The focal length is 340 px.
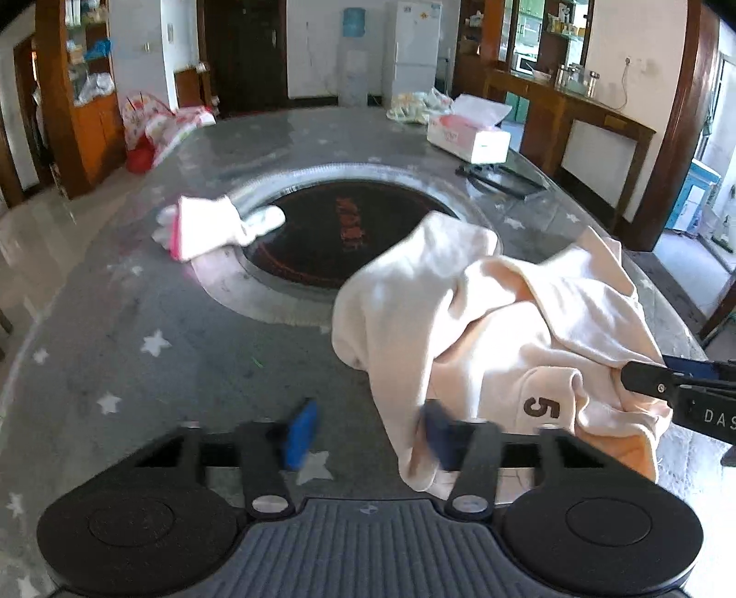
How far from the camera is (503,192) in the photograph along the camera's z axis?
408mm

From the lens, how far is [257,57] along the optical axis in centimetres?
292.3

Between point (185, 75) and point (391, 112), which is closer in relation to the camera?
point (391, 112)

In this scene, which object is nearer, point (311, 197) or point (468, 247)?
point (468, 247)

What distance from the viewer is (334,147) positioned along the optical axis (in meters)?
0.504

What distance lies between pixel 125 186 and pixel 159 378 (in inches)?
112.88

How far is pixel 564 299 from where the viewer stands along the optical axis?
0.220 metres

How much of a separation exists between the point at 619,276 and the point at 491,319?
0.191 metres

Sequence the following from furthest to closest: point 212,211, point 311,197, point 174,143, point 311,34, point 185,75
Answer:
point 311,34, point 185,75, point 174,143, point 311,197, point 212,211

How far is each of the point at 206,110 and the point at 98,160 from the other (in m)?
1.158

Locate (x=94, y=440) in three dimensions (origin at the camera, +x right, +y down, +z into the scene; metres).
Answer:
(-0.182, 0.077, 0.160)

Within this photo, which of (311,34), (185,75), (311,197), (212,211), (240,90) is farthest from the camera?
(240,90)

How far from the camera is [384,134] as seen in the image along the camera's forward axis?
56.4cm

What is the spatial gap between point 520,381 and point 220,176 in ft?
1.518

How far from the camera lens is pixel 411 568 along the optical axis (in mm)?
44

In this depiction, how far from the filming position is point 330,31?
280.0 centimetres

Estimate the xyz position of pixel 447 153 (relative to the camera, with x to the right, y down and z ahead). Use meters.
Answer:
(0.127, -0.280, 0.504)

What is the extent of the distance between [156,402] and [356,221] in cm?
25.5

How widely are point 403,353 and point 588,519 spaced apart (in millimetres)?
127

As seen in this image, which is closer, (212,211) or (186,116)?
(212,211)

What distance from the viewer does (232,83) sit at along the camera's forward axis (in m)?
3.081

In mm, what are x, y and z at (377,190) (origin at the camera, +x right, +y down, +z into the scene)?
(9, -162, 397)

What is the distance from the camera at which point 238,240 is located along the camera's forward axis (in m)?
0.300
